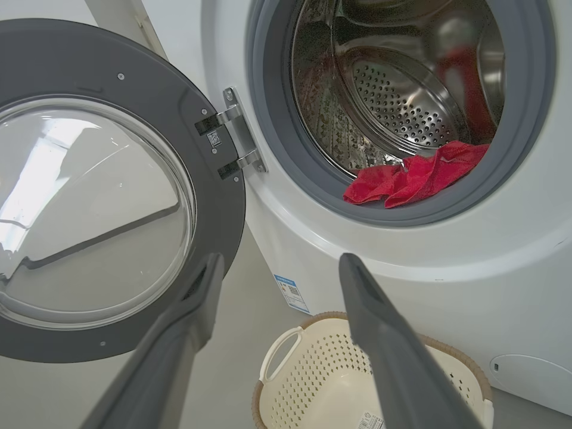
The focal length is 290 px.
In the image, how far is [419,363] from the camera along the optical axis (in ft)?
0.201

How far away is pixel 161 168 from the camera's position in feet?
1.280

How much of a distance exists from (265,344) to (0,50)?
656 mm

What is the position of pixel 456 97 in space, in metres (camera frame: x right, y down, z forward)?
(0.323, -0.222, 0.559)

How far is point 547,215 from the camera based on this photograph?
0.271 meters

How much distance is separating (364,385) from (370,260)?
228 mm

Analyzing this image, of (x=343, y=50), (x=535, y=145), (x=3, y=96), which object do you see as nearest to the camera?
(x=535, y=145)

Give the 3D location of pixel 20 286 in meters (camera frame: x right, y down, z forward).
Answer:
(-0.322, 0.088, 0.329)

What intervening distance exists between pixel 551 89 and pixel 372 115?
0.454m

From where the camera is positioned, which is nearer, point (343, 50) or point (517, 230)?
point (517, 230)

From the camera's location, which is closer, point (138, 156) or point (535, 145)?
point (535, 145)

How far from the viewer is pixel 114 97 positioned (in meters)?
0.348

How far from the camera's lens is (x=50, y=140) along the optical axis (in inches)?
12.57

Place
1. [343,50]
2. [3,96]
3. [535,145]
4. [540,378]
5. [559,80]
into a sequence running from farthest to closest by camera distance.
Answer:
1. [343,50]
2. [540,378]
3. [3,96]
4. [535,145]
5. [559,80]

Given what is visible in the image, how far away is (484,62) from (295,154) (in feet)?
1.190

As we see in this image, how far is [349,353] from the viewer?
508 mm

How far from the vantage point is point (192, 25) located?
1.222 ft

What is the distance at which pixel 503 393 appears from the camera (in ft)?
1.391

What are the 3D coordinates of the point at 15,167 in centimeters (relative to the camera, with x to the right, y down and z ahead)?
(-30.7, -5.4, 30.7)

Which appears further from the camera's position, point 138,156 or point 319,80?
point 319,80

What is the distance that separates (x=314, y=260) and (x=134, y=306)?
11.69 inches

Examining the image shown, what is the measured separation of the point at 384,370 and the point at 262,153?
428 millimetres

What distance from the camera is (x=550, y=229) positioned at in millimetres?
273
